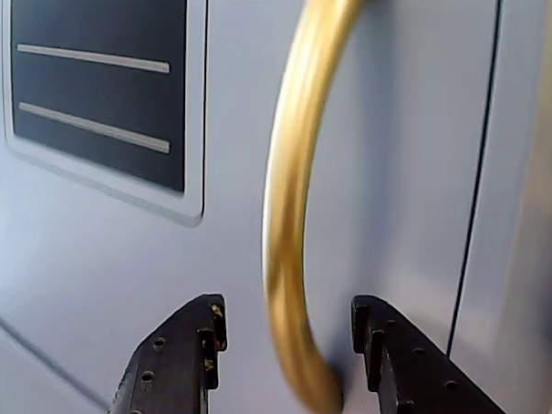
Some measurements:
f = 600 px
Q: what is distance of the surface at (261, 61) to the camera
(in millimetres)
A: 198 mm.
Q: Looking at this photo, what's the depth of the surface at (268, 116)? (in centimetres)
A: The surface at (268, 116) sits about 20.2 cm away.
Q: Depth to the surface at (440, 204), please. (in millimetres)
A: The surface at (440, 204) sits about 163 mm away.
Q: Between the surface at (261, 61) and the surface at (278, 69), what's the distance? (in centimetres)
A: The distance is about 0.8 cm.
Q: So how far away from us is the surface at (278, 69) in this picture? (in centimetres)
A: Estimated at 19.4 cm.
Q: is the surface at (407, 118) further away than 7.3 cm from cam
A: yes
